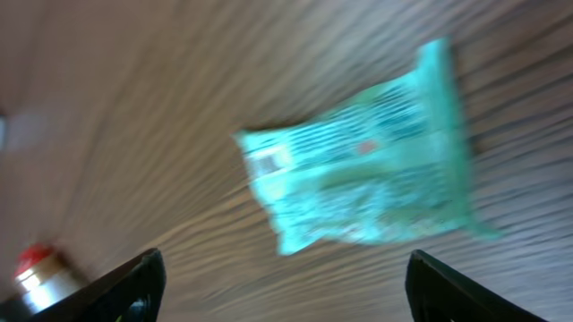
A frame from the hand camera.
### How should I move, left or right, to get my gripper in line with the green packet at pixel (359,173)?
Right.

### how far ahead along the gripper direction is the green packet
0.074m.

